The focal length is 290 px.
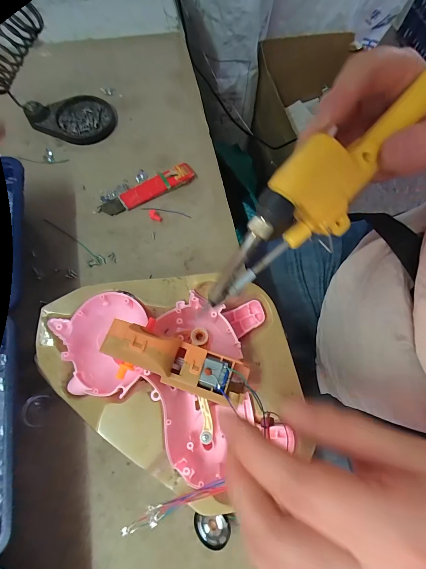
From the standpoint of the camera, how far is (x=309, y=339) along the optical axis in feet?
1.21

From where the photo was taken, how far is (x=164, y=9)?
0.41m

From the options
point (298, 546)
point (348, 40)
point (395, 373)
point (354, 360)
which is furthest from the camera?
point (348, 40)

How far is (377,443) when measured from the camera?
12.1 cm

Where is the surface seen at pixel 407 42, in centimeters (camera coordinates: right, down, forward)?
(94.3, -117.1, 139.1)

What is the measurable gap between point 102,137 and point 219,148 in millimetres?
464

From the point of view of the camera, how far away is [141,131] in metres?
0.33

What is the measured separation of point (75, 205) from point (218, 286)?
0.22 meters

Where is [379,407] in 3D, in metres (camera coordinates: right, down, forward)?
(0.144, 0.106, 0.249)

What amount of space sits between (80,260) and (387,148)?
0.26 meters

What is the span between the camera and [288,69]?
0.75 metres

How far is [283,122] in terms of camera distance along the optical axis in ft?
2.36

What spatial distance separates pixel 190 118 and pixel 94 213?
0.17 metres

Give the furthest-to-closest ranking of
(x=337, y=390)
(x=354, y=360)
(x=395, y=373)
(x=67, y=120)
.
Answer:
(x=67, y=120), (x=337, y=390), (x=354, y=360), (x=395, y=373)

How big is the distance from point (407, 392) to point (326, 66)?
2.837 ft

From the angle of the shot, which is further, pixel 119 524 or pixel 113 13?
pixel 113 13

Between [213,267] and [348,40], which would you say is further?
[348,40]

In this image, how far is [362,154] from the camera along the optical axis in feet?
0.49

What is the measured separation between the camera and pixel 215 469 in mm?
198

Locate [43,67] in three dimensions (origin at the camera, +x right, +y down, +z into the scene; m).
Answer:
(-0.197, -0.252, 0.334)

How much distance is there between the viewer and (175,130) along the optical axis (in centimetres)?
33.9

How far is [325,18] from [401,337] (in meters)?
0.90

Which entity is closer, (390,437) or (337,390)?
(390,437)
